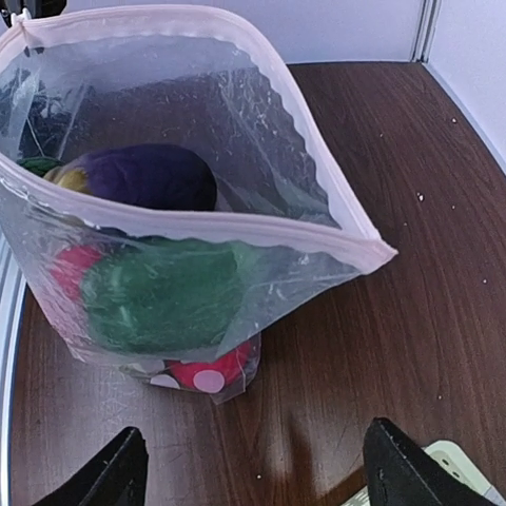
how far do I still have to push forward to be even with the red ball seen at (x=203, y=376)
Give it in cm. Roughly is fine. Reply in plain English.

Something like 15 cm.

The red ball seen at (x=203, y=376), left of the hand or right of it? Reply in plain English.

I'd say left.

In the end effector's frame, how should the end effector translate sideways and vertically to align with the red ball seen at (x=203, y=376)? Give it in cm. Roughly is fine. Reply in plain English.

The gripper should go 4 cm to the left and 12 cm down.

